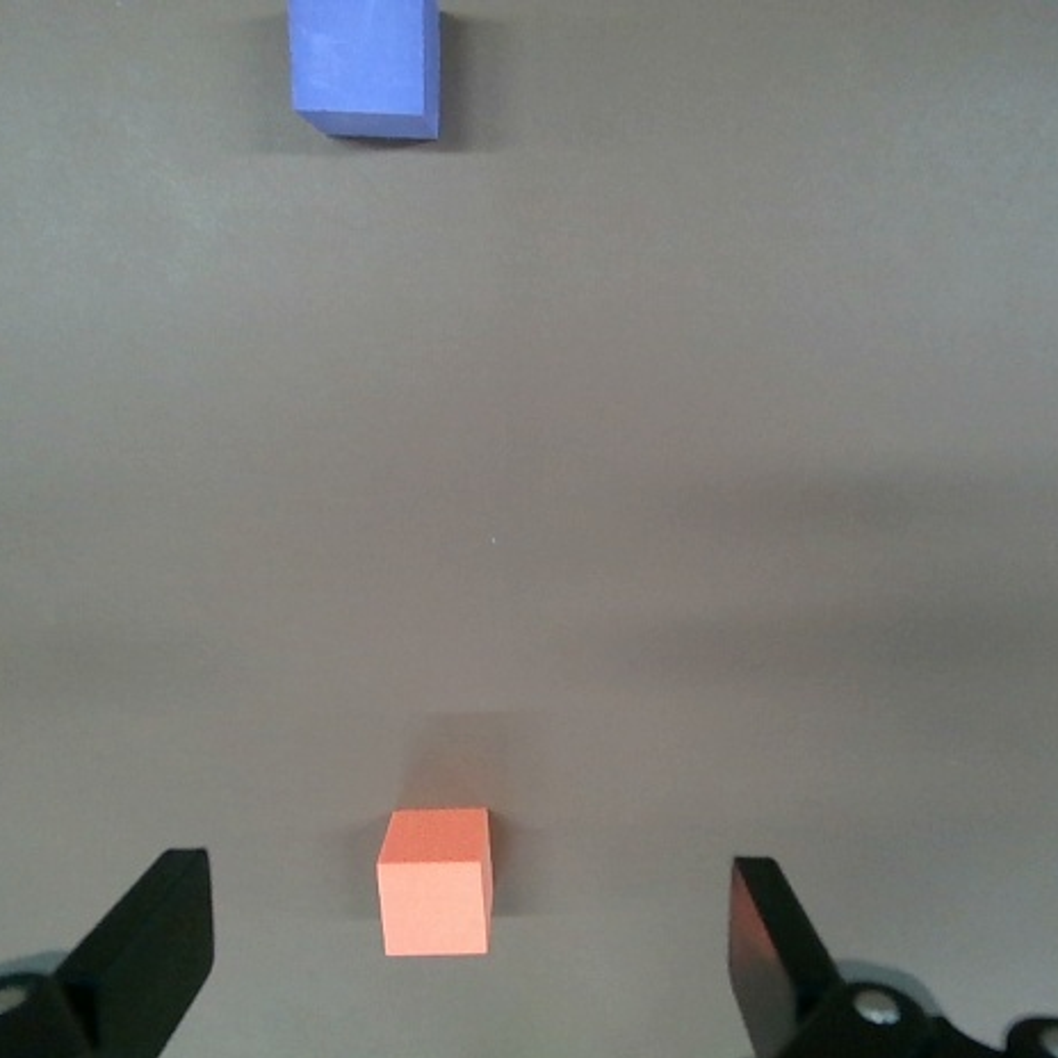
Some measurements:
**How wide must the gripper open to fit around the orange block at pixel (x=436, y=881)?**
About 69 mm, judging by the image.

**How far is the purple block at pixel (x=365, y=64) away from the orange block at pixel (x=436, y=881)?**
About 427 mm.

